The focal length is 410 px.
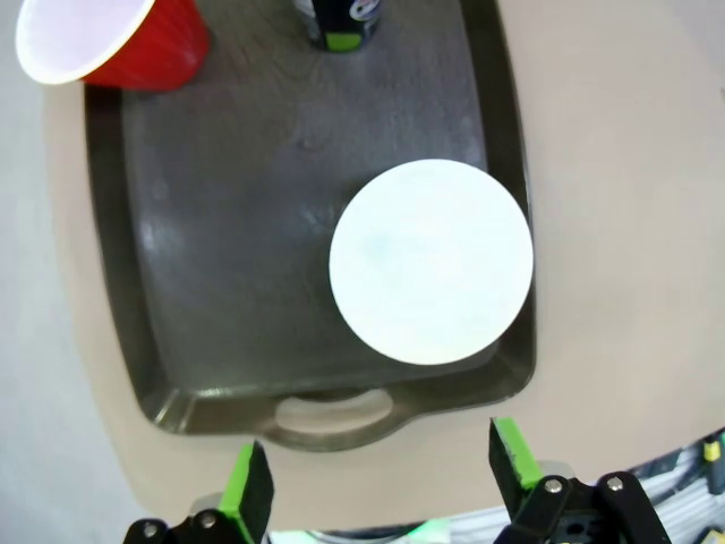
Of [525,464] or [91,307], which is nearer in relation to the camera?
[525,464]

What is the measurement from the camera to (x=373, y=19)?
210mm

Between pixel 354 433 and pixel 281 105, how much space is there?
224 millimetres

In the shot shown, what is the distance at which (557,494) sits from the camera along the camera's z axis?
86 millimetres

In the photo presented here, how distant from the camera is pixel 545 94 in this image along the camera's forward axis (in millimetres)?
251

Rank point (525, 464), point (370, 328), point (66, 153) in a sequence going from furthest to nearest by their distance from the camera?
point (66, 153), point (370, 328), point (525, 464)

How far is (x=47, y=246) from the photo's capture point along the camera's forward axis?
0.265m

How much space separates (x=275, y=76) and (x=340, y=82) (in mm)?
43

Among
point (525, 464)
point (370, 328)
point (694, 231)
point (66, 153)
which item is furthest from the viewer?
point (694, 231)

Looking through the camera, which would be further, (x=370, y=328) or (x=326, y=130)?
(x=326, y=130)

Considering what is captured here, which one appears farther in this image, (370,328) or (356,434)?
(356,434)

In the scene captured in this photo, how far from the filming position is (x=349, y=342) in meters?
0.282

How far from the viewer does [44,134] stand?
247mm

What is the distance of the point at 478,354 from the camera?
11.28 inches

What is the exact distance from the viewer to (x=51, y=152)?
250 mm

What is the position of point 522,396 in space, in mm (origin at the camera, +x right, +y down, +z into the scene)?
(126, 92, 296)

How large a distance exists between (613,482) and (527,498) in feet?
0.079

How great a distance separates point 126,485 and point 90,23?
14.85 inches

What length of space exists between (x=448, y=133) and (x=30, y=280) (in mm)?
354

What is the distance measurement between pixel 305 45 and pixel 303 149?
71 millimetres

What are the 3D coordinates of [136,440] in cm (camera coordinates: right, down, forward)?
(-19.6, 14.0, 30.0)

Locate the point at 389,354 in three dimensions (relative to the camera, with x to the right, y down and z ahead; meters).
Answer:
(0.015, 0.042, 0.225)

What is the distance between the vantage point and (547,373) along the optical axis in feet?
0.961
